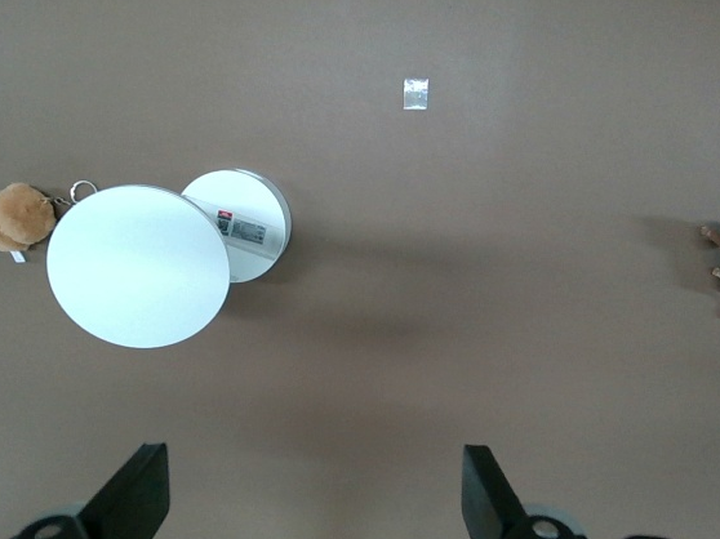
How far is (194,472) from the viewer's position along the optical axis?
62.0 centimetres

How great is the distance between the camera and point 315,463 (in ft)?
2.013

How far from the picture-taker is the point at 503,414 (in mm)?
593

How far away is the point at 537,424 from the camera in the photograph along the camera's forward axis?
59.6 centimetres

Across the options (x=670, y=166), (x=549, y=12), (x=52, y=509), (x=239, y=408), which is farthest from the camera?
(x=52, y=509)

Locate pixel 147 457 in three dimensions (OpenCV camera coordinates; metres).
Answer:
(-0.059, 0.052, 0.137)

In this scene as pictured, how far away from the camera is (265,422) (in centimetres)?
60.0

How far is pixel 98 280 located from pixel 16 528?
53.5 cm

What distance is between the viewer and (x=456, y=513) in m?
0.628

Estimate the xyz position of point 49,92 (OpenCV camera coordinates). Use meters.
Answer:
(-0.324, -0.185, 0.509)

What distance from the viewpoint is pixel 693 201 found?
0.529 metres

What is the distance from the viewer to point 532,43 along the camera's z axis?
49.3cm

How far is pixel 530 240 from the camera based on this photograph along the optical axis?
0.542m

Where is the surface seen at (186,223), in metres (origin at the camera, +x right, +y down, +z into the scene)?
(-0.115, -0.030, 0.329)

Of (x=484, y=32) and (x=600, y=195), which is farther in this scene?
(x=600, y=195)

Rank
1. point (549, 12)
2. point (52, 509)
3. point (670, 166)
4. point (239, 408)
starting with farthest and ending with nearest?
point (52, 509), point (239, 408), point (670, 166), point (549, 12)

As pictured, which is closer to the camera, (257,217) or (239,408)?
(257,217)

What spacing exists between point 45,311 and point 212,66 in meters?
0.341

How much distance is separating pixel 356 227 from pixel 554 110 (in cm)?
23.4

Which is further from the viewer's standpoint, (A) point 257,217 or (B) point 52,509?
(B) point 52,509

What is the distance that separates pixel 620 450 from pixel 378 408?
295 mm

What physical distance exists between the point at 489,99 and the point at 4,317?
597mm

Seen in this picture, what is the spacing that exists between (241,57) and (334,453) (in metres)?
0.461
